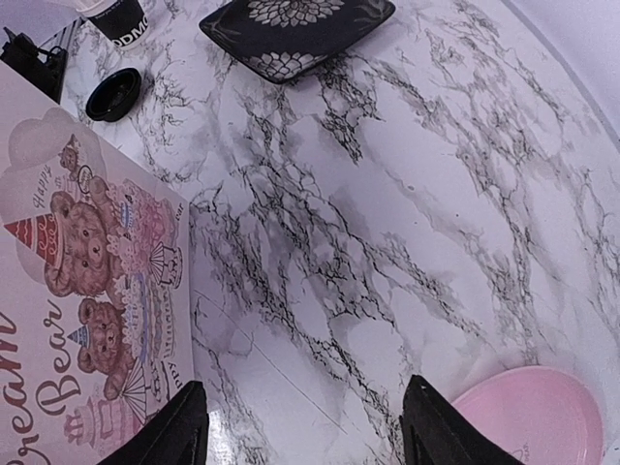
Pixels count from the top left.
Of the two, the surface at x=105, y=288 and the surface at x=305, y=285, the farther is the surface at x=305, y=285.
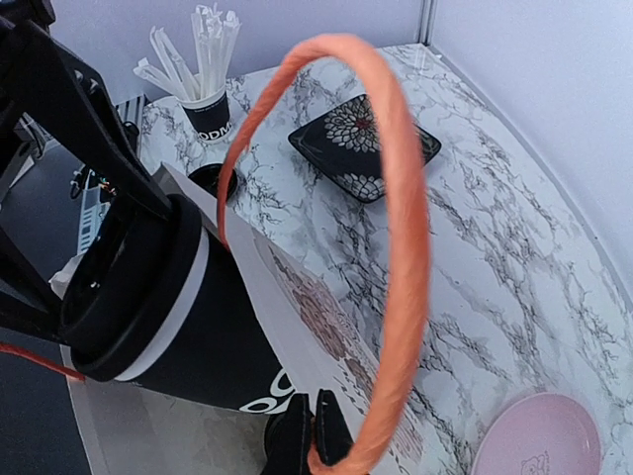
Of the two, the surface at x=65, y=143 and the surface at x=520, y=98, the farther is the surface at x=520, y=98.
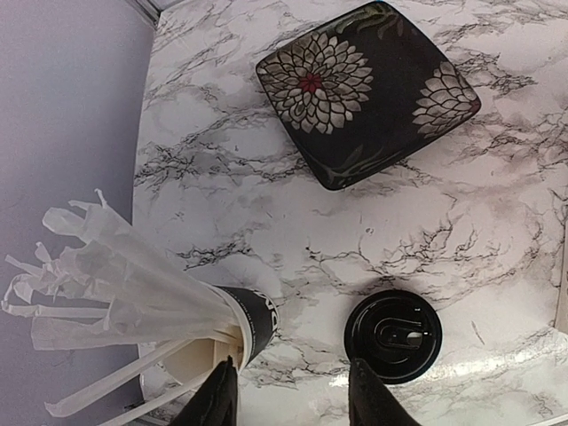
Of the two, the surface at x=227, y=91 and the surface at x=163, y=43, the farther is the surface at x=163, y=43.
